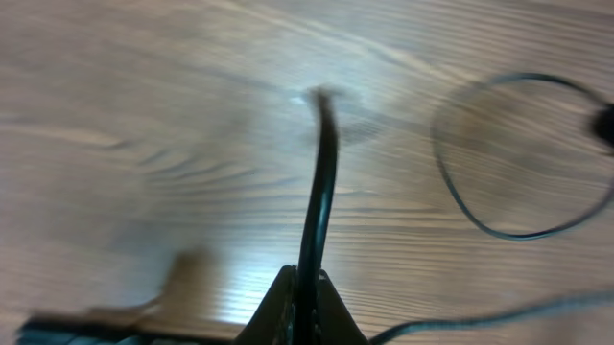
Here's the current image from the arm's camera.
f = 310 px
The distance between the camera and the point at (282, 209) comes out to 35 centimeters.
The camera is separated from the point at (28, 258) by 31 centimeters.
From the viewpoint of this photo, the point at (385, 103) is 35 centimeters away.
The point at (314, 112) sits 34 centimeters from the camera.
